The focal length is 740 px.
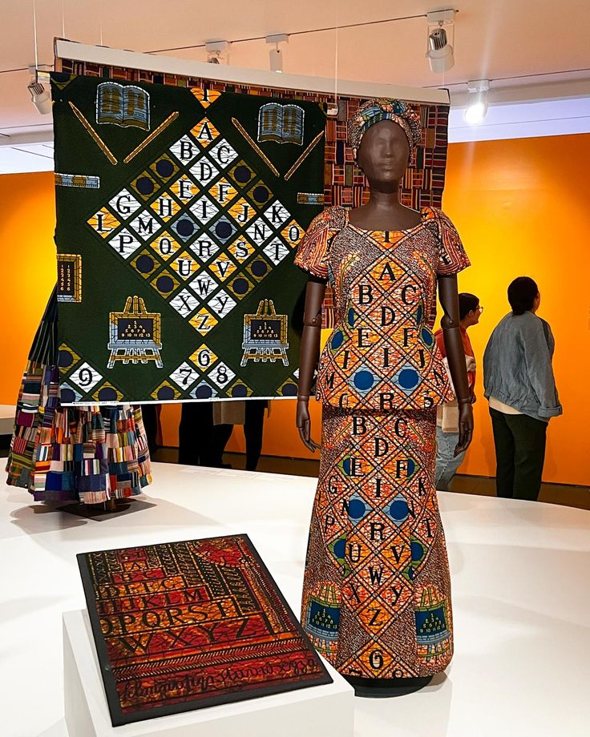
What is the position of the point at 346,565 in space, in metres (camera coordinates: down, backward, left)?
(0.64, -2.38, -0.17)

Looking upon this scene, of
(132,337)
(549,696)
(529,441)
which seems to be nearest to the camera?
(549,696)

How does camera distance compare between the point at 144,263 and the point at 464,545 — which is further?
the point at 464,545

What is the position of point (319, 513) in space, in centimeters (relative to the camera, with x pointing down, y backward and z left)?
(49, -246, -8)

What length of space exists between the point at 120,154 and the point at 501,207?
4.00 meters

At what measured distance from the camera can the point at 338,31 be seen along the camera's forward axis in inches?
169

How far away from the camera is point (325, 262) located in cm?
240

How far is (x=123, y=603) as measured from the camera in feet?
6.23

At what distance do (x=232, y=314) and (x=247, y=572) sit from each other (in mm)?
1231

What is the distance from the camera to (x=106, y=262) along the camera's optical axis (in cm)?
279

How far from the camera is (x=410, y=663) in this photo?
2.38 meters

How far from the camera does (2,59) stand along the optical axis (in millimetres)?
4977

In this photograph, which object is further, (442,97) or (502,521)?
(502,521)

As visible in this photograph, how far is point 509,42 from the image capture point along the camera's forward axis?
4.35m

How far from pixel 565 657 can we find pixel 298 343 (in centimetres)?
157

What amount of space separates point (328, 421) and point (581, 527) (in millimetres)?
2397

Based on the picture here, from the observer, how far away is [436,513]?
96.7 inches

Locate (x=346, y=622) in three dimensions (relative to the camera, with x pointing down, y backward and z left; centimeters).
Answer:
(83, -240, -17)

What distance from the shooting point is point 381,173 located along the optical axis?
2.34 metres

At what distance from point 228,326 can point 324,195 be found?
0.69m

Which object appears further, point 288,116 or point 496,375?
point 496,375

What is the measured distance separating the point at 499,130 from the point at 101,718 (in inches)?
214

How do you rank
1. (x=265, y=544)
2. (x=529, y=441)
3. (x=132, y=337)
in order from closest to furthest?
(x=132, y=337)
(x=265, y=544)
(x=529, y=441)
